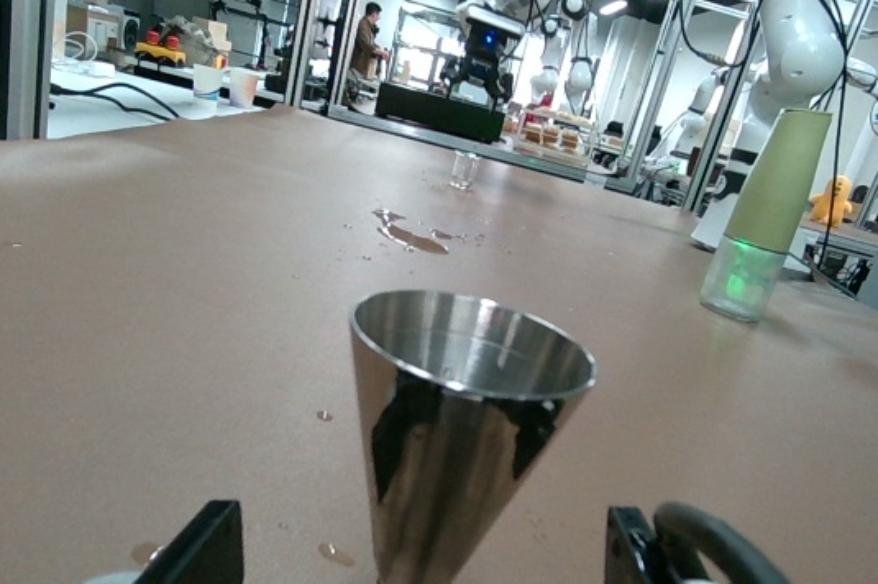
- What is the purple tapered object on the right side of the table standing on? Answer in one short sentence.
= The tapered object on the right is green, not purple, and its clear lower part rests on the brown surface.
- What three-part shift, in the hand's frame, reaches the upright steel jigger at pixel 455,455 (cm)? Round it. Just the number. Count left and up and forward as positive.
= [-1, +4, -5]
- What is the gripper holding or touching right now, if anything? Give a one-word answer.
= Nothing
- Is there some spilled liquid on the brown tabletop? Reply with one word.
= Yes
